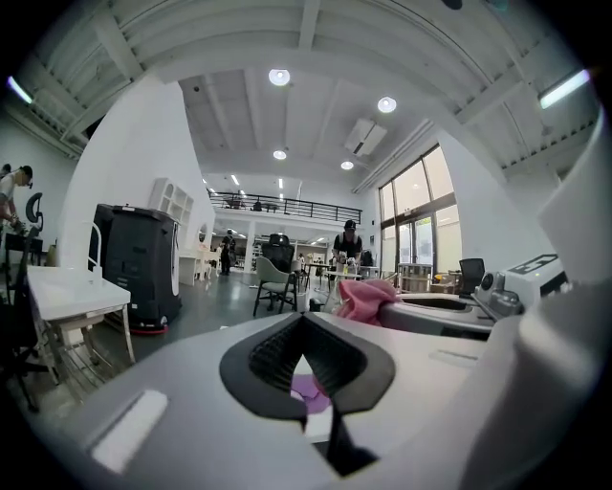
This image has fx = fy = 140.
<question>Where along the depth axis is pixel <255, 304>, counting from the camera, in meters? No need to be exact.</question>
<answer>The z-distance from the camera to pixel <255, 304> is 1.7 metres.</answer>
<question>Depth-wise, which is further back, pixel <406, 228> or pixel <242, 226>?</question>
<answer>Of the pair pixel <406, 228> and pixel <242, 226>, the one farther out is pixel <242, 226>.</answer>
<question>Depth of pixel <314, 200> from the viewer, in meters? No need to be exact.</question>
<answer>Seen from the camera, pixel <314, 200> lies at a depth of 6.8 metres.</answer>
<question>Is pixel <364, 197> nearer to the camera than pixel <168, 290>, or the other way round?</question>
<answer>In this photo, of pixel <168, 290> and pixel <364, 197>, the one closer to the camera is pixel <168, 290>.</answer>
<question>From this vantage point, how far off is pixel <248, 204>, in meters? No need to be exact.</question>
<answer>From the look of it, pixel <248, 204> is 6.5 metres from the camera.</answer>
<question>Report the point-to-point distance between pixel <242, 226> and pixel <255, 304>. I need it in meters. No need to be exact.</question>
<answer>Pixel <242, 226> and pixel <255, 304> sit about 5.0 metres from each other.</answer>
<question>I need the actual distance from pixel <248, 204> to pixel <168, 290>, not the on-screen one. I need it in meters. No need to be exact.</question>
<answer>distance from pixel <248, 204> to pixel <168, 290> is roughly 6.1 metres</answer>
